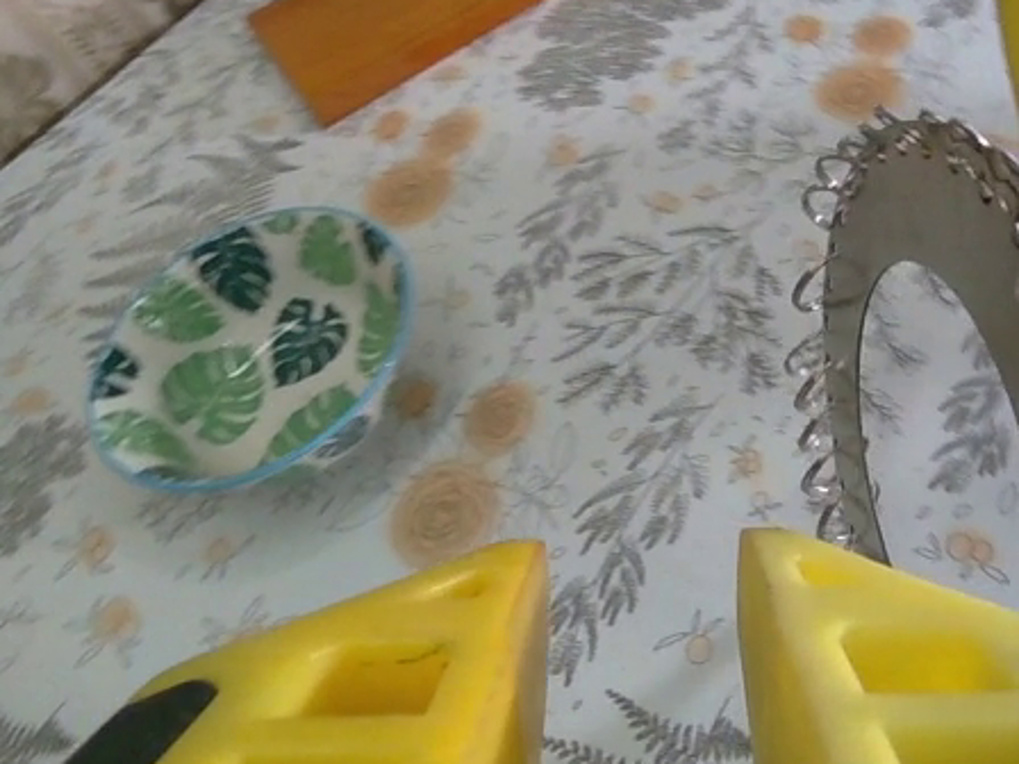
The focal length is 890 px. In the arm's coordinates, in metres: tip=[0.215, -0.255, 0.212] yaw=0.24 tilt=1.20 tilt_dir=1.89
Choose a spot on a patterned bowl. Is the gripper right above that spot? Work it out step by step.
Patterned bowl: pixel (235, 355)
Going straight down, the gripper lands: below the picture
Offset right in the picture ≈ -0.204 m
Offset up in the picture ≈ 0.180 m
Picture right, in the arm's axes = (cos(yaw), sin(yaw)) = (cos(0.24), sin(0.24)) = (0.971, 0.238)
Picture up, in the arm's axes = (-sin(yaw), cos(yaw)) = (-0.238, 0.971)
Move = offset right * picture right + offset up * picture up = -0.204 * (0.971, 0.238) + 0.180 * (-0.238, 0.971) = (-0.241, 0.126) m
Goal = tip + move = (0.215, -0.255) + (-0.241, 0.126) = (-0.026, -0.129) m
Length of the move = sqrt((-0.241)^2 + 0.126^2) = 0.272 m
Lined up (within 0.02 m)? 0.272 >= 0.02, so no
